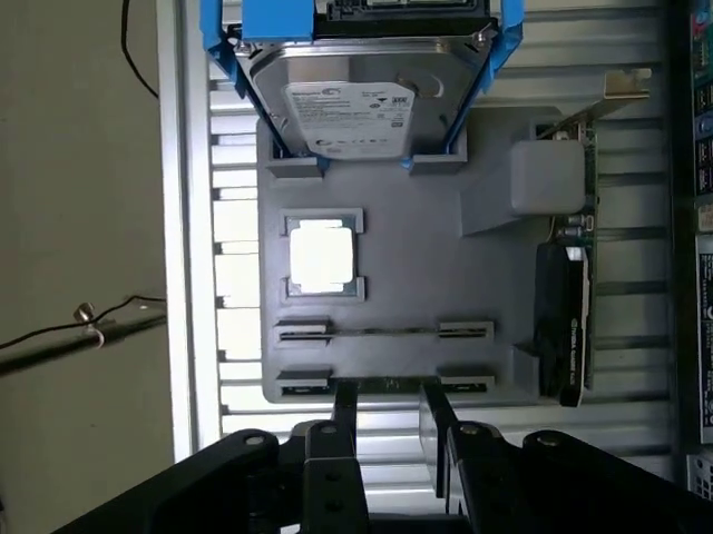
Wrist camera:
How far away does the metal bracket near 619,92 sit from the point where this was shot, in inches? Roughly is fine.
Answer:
7
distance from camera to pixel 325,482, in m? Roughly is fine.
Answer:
0.08
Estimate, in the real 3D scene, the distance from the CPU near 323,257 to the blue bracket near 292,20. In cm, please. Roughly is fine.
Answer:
16
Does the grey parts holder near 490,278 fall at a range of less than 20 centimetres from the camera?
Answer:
No.
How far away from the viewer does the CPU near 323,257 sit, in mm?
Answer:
296
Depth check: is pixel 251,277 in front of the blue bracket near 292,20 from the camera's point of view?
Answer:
No.
